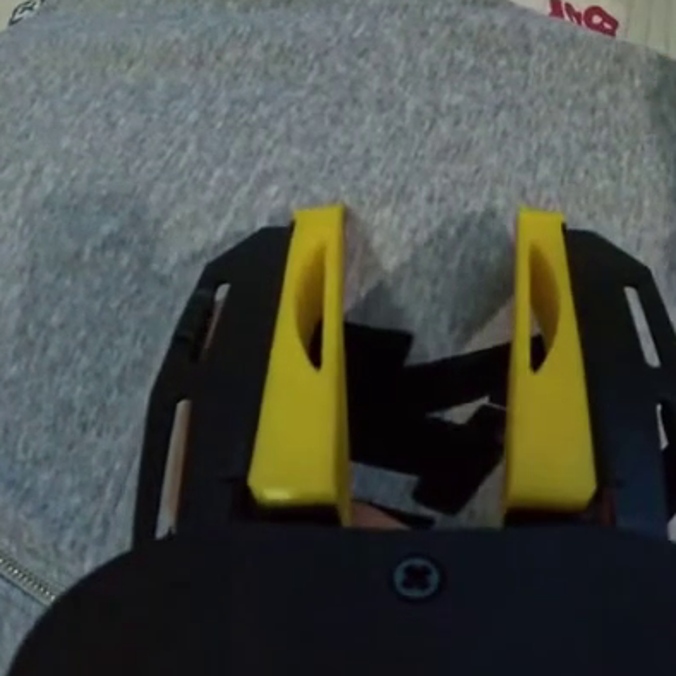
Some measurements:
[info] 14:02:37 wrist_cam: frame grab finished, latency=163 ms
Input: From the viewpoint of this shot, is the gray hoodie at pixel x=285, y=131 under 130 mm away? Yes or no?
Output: No
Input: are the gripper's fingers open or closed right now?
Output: they're open
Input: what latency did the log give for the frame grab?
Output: the log gave a latency of 163 ms.
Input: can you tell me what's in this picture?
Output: a black gripper with two yellow fingers is held over a gray piece of fabric with a zipper at the lower left, and there's a pale surface with some red print along the top edge.
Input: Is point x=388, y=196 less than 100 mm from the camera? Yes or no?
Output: No
